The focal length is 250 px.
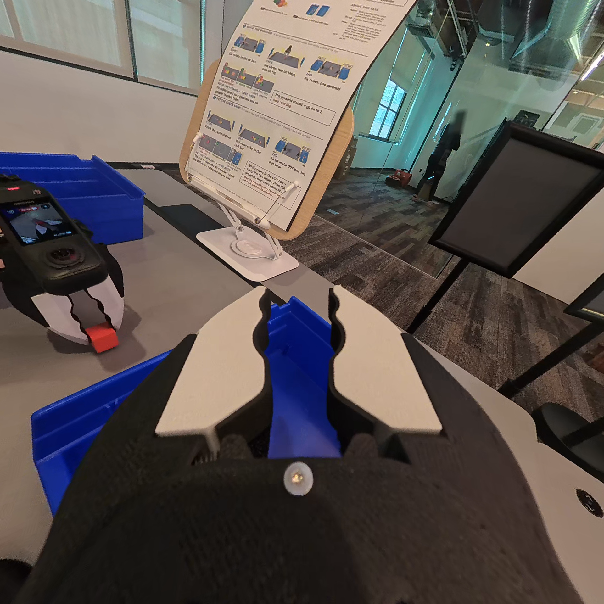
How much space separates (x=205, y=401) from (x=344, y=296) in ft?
0.237

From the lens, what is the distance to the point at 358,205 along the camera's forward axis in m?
4.044

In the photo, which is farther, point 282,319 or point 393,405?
point 282,319

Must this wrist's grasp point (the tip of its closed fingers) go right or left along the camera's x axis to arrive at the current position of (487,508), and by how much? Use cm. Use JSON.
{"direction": "right", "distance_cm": 3.7}

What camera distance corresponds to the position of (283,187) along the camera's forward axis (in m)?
0.438

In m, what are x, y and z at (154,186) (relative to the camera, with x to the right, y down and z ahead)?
(-0.447, -0.350, 0.768)

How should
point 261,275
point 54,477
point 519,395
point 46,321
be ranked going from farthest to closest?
point 519,395, point 261,275, point 46,321, point 54,477

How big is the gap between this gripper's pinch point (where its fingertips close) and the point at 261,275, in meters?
0.428

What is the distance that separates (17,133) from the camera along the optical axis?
6.608 ft

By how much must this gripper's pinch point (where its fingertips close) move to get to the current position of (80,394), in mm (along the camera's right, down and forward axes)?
(-173, 79, 54)

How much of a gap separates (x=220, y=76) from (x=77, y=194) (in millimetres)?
406

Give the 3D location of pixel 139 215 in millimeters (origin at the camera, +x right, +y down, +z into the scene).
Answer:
(-327, -175, 511)

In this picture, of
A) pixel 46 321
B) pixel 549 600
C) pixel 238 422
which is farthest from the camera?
pixel 46 321

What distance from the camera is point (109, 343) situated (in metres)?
0.333

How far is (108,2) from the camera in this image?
2.046m

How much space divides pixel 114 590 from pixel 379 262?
2673mm

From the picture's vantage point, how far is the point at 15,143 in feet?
6.658

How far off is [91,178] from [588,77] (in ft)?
20.689

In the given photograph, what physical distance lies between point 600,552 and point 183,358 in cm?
60.5

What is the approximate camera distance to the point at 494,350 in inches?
74.31

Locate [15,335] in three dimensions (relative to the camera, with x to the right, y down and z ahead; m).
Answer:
(-0.364, 0.043, 0.323)

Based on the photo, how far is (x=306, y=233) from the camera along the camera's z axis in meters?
2.627

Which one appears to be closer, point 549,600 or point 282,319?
point 549,600

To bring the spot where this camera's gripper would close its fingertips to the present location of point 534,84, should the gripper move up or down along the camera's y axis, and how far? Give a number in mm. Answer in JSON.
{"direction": "up", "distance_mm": 3730}

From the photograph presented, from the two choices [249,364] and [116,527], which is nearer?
[116,527]

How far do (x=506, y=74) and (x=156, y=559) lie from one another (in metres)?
7.174

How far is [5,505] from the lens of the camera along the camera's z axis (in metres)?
0.214
